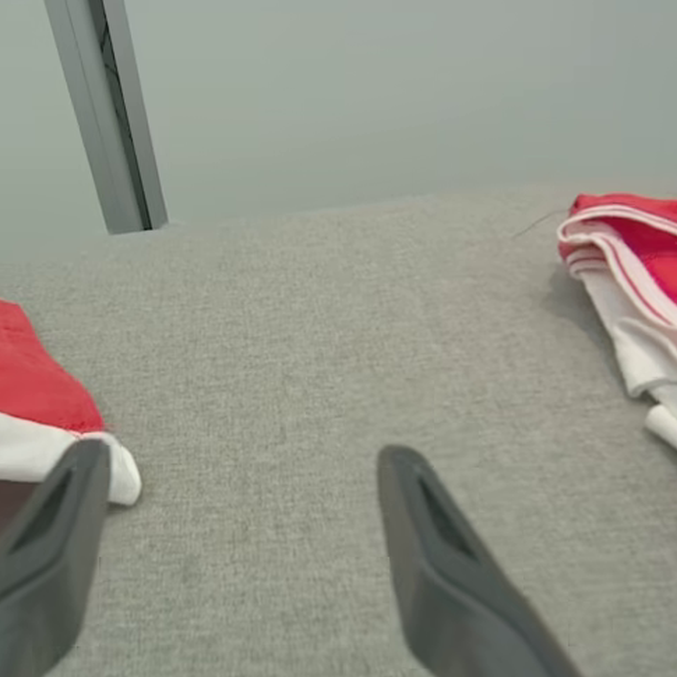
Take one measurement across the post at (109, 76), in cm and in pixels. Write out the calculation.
Actual span ~ 6.6 cm
Endpoints: (68, 85), (139, 71)
Apparent span = sqrt((139 - 68)**2 + (85 - 71)**2) = 72 px
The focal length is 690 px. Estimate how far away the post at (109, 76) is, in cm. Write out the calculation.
Depth = focal length * actual span / apparent span = 690 * 6.6 / 72 = 63.2 cm
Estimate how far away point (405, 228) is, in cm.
36.2
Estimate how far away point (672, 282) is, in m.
0.24
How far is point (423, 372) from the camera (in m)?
0.25
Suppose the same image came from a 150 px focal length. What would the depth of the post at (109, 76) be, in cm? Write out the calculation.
Depth = focal length * actual span / apparent span = 150 * 6.6 / 72 = 13.8 cm
